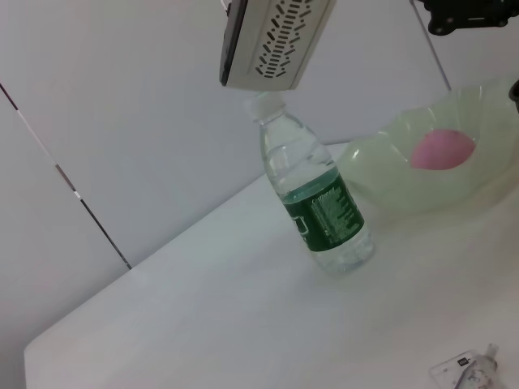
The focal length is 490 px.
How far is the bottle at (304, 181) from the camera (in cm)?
43.6
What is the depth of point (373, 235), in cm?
49.1
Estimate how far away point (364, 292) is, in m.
0.41
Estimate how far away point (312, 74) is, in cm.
82.3
